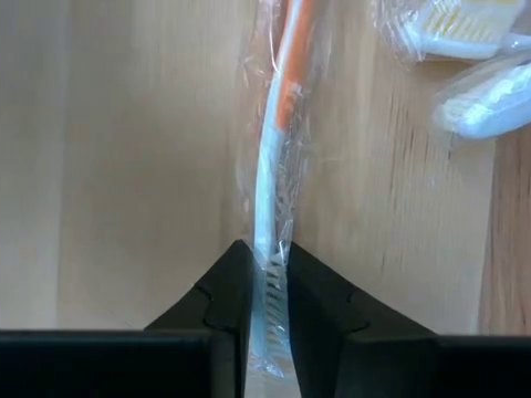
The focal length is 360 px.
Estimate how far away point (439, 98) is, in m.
0.10
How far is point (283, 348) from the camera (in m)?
0.10
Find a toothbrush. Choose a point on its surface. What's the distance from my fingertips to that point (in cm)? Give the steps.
Where the fingertips would meet: at (266, 264), depth ≈ 11.0 cm
Toothbrush: at (522, 94), depth ≈ 9.1 cm
Forward = object depth − fingertip depth = 9.1 − 11.0 = -1.9 cm
Right of the fingertips ≈ 6.5 cm
Down from the fingertips ≈ -4.7 cm
Total distance = √(forward² + right² + down²) = √((-1.9)² + 6.5² + (-4.7)²) = 8.2 cm
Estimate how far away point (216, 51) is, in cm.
9.8
